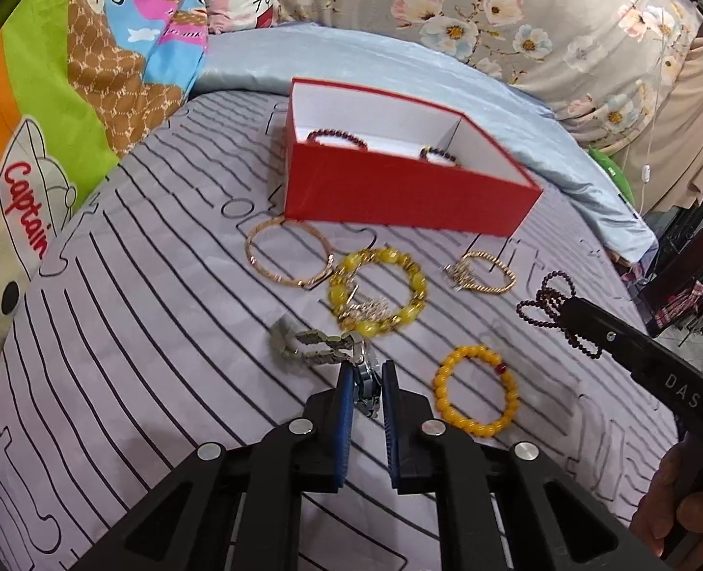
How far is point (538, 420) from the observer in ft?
0.547

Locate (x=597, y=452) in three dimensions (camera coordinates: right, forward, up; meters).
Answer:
(0.195, 0.153, -0.134)

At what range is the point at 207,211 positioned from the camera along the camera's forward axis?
0.209 metres

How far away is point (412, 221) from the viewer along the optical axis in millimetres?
242

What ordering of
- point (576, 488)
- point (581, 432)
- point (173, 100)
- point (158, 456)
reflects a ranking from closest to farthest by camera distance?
point (576, 488), point (158, 456), point (581, 432), point (173, 100)

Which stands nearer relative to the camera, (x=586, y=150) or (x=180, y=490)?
(x=180, y=490)

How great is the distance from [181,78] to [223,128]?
168 millimetres

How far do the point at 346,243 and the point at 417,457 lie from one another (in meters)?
0.173

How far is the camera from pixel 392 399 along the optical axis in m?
0.093

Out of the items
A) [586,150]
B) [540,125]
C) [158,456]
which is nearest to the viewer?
[158,456]

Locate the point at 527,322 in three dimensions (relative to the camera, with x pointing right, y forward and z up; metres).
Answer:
(0.146, 0.220, -0.031)

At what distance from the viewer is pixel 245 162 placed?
0.843ft

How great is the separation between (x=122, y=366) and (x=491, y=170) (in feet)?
1.266

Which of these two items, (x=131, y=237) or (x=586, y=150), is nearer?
(x=131, y=237)

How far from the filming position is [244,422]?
133 millimetres

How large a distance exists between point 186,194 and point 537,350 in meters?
0.311

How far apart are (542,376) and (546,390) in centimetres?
1.1

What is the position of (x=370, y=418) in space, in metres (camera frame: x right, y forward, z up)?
(0.009, 0.149, -0.071)

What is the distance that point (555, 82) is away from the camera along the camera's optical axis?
2.716 feet

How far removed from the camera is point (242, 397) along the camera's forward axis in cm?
14.1

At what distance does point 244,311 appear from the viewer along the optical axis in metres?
0.170

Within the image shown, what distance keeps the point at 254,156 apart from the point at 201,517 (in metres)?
0.290
